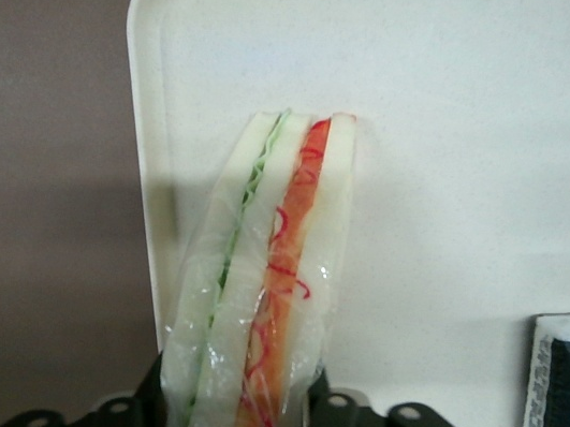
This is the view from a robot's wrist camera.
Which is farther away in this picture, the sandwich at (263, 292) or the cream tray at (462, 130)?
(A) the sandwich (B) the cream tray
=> B
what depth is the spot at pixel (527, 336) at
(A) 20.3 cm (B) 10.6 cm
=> A
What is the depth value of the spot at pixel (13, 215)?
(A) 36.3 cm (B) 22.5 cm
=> B
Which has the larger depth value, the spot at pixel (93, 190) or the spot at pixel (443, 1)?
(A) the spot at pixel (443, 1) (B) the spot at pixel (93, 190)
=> B
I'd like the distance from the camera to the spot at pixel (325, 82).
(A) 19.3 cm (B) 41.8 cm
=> A
